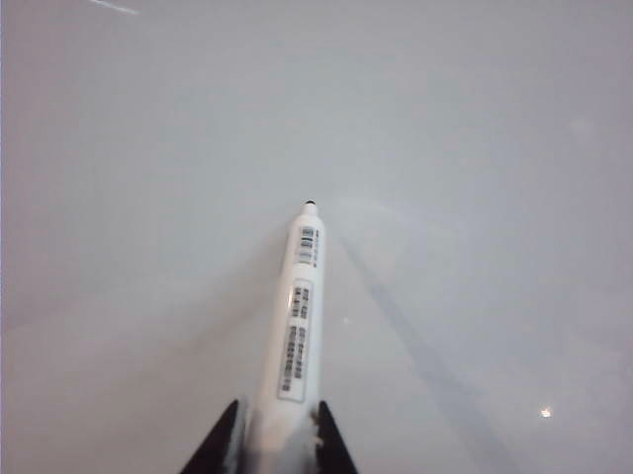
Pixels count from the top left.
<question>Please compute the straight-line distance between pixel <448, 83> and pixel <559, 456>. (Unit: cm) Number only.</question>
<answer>15.6</answer>
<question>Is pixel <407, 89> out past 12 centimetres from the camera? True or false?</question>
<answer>True.</answer>
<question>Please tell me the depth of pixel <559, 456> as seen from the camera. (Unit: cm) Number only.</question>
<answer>18.0</answer>
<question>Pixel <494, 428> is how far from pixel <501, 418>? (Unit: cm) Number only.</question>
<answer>0.6</answer>
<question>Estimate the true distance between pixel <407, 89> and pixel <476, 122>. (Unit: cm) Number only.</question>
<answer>3.1</answer>
